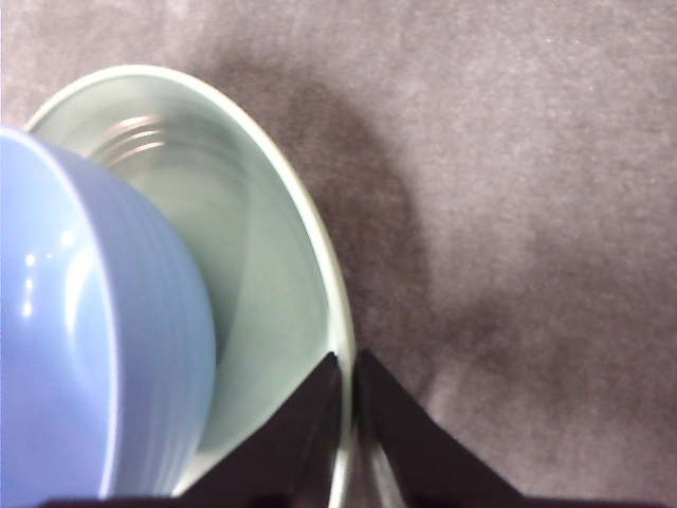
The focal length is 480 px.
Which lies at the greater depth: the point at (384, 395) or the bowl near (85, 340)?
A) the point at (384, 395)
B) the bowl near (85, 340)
B
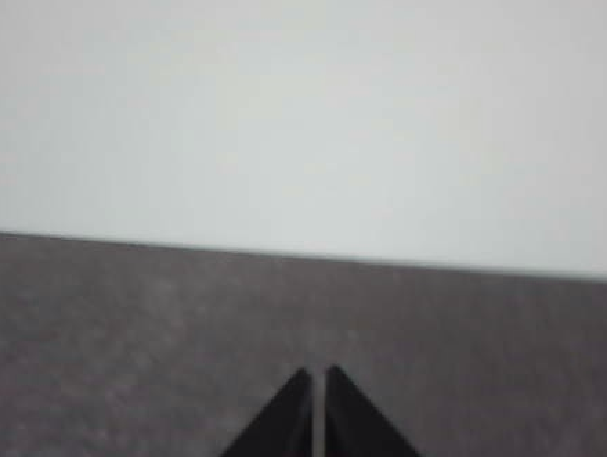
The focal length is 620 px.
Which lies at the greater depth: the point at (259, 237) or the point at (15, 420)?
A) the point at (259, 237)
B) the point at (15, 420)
A
